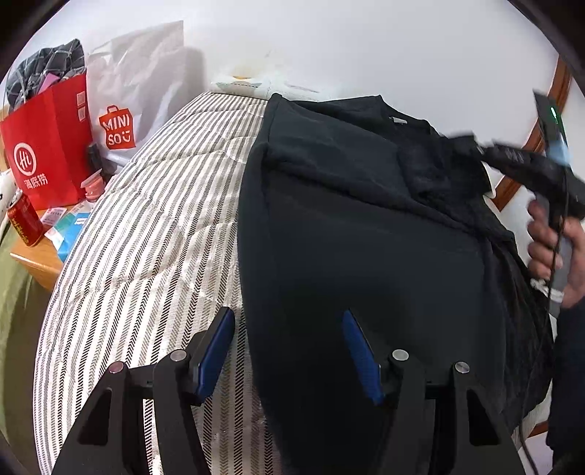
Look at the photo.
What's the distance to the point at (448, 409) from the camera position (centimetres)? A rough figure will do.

Roughly 5 cm.

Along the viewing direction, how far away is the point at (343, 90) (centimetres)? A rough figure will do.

Somewhere near 37 cm.

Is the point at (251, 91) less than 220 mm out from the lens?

no

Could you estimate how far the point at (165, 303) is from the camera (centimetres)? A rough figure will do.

It's 12 cm away.

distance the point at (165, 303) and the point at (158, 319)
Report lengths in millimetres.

Roughly 11 mm.

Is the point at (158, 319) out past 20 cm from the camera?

no

